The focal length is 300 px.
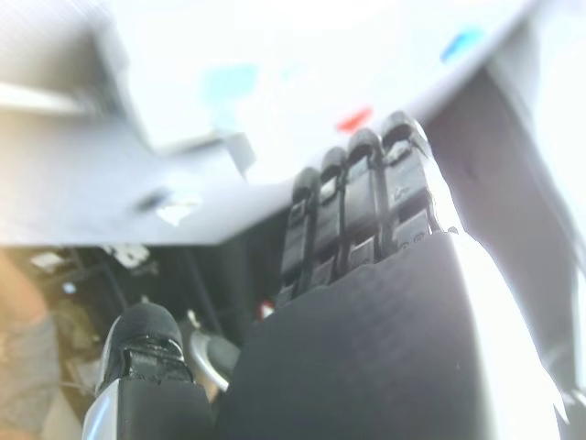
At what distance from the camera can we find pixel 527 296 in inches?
22.66

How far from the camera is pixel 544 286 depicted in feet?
1.814

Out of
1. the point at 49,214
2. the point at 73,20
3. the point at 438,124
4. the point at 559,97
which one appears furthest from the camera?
the point at 438,124

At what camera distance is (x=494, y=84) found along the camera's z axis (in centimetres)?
56.8

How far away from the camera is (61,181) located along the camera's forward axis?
0.203 metres

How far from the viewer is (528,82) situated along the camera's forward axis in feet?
1.665

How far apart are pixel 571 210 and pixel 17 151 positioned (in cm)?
69.6

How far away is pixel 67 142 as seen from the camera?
172 mm

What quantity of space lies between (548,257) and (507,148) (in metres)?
0.218

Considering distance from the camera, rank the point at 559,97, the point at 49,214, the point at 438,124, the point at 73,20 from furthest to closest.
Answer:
the point at 438,124 > the point at 559,97 > the point at 49,214 > the point at 73,20

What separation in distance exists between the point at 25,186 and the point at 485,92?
0.702 metres

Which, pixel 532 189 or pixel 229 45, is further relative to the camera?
pixel 532 189

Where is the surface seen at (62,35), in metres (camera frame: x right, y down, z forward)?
(-0.099, -0.079, 0.115)

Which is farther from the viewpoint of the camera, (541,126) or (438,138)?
(438,138)

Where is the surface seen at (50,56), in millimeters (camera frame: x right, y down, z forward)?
(-108, -73, 120)

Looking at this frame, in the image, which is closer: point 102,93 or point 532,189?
point 102,93

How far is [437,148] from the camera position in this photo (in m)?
0.729

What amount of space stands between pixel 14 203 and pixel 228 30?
0.184 m

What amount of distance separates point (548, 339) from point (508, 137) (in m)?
0.383

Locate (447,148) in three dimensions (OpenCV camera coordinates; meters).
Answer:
(0.311, -0.198, 0.703)

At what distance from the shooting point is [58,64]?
125 mm

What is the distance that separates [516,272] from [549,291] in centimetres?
6.4

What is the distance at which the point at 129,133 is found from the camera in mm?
195
